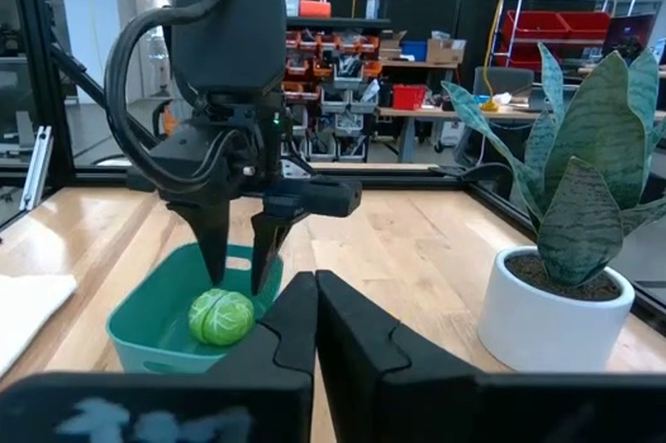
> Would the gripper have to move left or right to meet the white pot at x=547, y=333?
Right
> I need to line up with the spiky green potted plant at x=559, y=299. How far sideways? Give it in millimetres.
191 millimetres right
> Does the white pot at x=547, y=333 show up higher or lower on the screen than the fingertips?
Lower
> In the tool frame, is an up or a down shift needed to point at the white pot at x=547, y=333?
Down
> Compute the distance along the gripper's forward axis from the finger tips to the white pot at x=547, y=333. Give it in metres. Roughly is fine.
0.16 metres
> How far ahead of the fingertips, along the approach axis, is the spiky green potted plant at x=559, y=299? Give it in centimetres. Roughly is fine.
16 centimetres
